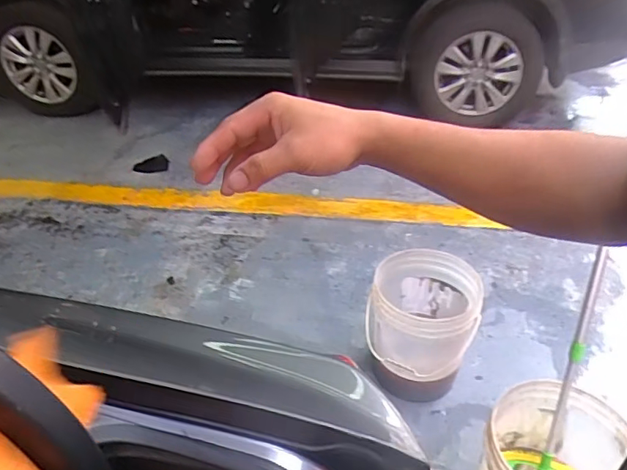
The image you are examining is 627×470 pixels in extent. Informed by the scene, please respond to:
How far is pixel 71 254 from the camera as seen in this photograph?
196.0cm

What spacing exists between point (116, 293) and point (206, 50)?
130.9 cm

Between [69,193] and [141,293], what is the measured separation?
746 millimetres

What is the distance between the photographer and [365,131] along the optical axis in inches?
16.21

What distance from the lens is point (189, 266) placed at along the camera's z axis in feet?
6.34

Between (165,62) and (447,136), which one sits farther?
(165,62)

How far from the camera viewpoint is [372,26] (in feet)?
8.65

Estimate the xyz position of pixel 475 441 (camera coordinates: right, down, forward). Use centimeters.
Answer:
(44.7, 57.1, 141.0)

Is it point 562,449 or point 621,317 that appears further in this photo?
point 621,317

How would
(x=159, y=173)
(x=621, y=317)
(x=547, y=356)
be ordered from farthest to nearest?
(x=159, y=173)
(x=621, y=317)
(x=547, y=356)

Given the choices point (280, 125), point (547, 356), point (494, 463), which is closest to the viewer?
point (280, 125)

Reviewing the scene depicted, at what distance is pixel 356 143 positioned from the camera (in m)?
0.41

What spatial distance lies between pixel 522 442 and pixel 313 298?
0.81 metres

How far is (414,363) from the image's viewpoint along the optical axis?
1.38 m

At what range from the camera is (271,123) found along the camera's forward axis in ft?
1.35

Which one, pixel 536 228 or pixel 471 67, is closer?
pixel 536 228

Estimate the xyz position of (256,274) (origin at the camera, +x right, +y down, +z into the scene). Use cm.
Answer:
(-21.3, 14.7, 191.3)

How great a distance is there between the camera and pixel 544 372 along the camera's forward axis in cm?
160.5

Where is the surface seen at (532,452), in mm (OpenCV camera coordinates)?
(536, 531, 1244)

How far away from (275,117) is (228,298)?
4.778 ft

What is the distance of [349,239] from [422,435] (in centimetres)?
83.4

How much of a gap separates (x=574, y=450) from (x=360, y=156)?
109.5 cm

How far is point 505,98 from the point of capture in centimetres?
258.8
